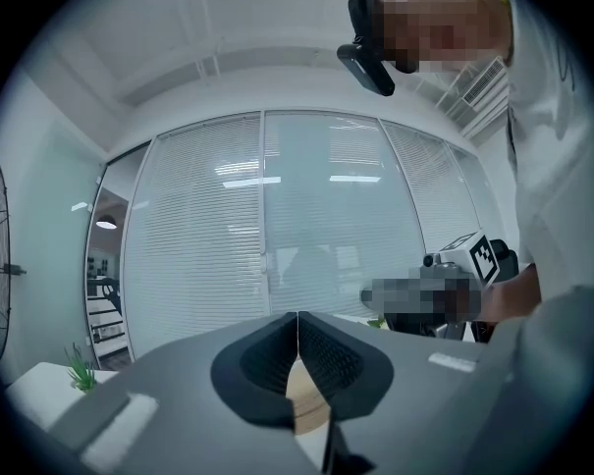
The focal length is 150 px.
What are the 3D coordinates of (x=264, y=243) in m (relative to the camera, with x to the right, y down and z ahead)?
(-0.176, 0.034, 0.790)

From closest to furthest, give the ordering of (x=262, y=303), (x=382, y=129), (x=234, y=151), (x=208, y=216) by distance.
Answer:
(x=262, y=303), (x=208, y=216), (x=234, y=151), (x=382, y=129)

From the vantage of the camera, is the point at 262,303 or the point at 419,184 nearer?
the point at 262,303

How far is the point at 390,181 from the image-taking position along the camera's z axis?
0.942m

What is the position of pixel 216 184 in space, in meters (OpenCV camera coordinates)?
(-0.527, -0.352, 0.875)

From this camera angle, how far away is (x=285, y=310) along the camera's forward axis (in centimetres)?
72.1

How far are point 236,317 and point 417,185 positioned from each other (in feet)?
5.152

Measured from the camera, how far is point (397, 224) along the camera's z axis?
86.9cm

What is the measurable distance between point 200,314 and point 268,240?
1.898 ft

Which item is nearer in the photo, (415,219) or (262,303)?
(262,303)

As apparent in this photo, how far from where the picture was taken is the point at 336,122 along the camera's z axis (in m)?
1.049

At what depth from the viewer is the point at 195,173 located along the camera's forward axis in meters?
0.889

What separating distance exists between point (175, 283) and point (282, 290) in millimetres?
652

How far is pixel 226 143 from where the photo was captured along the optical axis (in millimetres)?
958

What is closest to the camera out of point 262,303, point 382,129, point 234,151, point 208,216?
point 262,303

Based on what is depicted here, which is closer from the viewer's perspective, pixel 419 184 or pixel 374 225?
pixel 374 225

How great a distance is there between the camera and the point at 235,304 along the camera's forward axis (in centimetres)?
71.8

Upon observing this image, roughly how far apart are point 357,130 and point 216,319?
1.702m

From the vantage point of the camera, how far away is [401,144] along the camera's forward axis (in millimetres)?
1056

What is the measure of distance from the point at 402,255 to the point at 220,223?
1140 mm

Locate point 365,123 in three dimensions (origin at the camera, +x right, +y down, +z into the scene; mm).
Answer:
(618, -1044, 1079)

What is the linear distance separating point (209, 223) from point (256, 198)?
0.321m

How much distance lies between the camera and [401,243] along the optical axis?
841 mm
